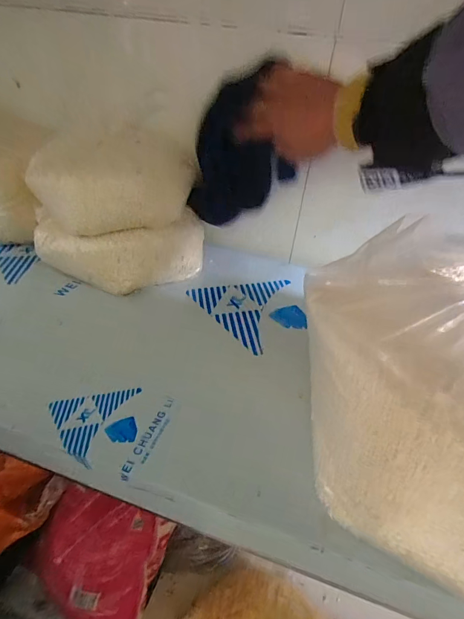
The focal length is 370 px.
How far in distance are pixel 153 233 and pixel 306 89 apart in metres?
0.23

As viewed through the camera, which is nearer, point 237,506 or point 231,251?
point 237,506

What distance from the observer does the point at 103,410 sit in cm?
28.6

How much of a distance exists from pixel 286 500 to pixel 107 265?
0.30 metres

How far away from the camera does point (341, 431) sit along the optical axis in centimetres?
22.5

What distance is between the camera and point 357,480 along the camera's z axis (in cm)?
21.1

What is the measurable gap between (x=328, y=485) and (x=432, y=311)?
12.6cm

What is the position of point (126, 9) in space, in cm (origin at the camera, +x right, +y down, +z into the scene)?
(-13.3, -37.9, 46.7)

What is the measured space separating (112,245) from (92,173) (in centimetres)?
7.5

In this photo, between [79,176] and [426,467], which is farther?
[79,176]

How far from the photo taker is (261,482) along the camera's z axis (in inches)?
9.88

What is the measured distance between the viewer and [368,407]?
0.671ft

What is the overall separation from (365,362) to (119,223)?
0.983 ft

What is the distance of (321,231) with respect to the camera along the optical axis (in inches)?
20.68

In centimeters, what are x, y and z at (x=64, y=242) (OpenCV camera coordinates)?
(-18.9, -7.6, 41.8)

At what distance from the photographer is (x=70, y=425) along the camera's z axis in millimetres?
272

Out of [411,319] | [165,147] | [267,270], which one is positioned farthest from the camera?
[267,270]

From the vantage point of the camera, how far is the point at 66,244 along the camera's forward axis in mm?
417

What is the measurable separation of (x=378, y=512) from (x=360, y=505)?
0.01 meters

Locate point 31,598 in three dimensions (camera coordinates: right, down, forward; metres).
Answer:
(-0.313, 0.451, 0.578)

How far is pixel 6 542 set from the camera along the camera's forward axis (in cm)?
49.8

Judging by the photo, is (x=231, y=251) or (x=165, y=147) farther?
(x=231, y=251)

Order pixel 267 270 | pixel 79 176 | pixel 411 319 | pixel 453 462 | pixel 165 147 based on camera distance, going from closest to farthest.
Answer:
pixel 453 462 → pixel 411 319 → pixel 79 176 → pixel 165 147 → pixel 267 270
